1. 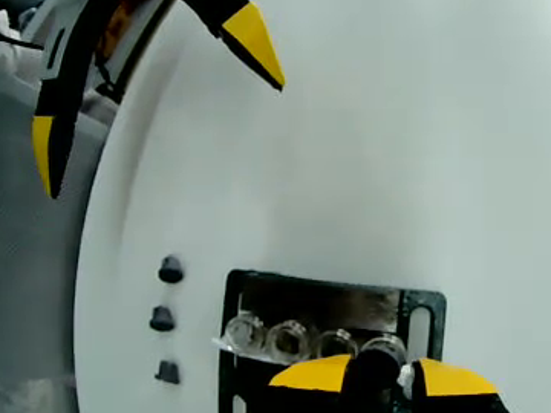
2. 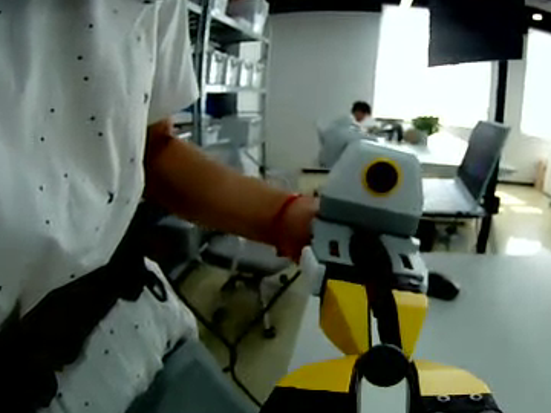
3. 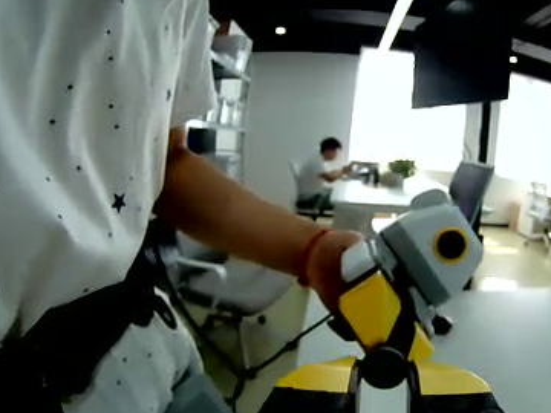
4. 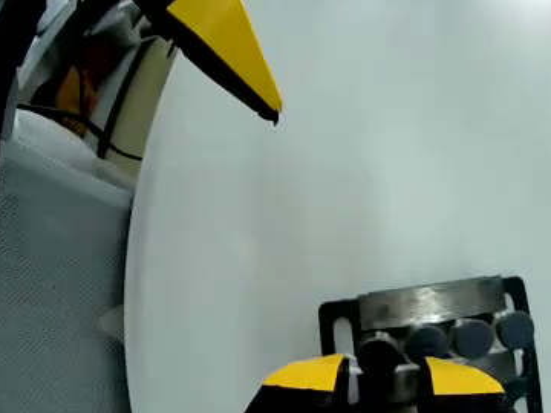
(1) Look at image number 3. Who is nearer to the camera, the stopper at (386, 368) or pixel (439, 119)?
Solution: The stopper at (386, 368).
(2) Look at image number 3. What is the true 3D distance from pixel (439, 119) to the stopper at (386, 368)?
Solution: Roughly 458.3 cm.
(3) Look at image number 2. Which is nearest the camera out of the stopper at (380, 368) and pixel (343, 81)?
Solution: The stopper at (380, 368).
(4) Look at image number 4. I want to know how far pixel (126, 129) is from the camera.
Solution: Roughly 148.2 cm.
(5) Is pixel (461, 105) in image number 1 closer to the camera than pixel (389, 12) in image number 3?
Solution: Yes.
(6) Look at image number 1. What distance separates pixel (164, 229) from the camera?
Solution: Roughly 24.0 cm.
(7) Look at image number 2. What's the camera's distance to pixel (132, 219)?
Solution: Roughly 26.6 cm.
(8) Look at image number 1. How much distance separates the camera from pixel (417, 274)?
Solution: Roughly 17.4 cm.
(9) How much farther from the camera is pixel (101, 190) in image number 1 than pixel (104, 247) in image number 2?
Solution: 6.2 cm.
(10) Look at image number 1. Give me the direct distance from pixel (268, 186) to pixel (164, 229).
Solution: Roughly 8.9 cm.
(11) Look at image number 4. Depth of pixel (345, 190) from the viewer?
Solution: Roughly 23.0 cm.
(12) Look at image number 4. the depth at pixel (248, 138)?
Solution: Roughly 27.8 cm.
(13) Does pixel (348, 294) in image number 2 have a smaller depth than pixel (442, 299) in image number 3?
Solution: Yes.
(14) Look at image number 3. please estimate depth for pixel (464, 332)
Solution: Roughly 55.0 cm.
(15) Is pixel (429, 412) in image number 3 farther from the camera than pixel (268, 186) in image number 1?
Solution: No.
